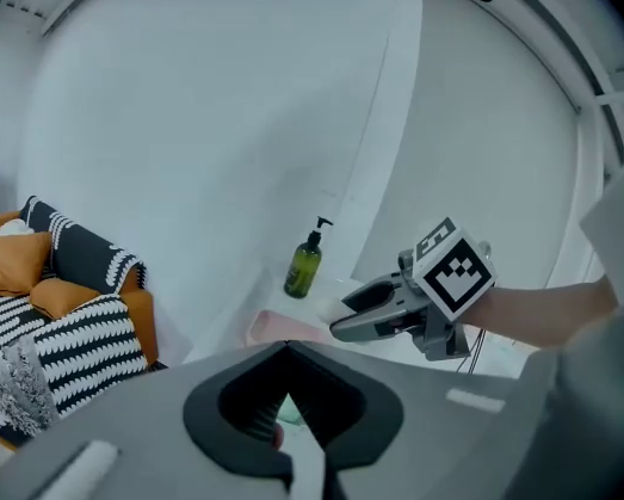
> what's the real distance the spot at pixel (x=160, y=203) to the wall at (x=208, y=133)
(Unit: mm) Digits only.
252
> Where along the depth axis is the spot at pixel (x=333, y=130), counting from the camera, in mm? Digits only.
389
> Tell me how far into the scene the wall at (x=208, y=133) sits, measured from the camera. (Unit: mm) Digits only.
380
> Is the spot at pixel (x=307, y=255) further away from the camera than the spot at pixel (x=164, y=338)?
no
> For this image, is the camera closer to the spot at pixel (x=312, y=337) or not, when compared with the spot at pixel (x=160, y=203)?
yes
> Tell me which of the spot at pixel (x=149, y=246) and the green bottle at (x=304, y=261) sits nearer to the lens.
green bottle at (x=304, y=261)
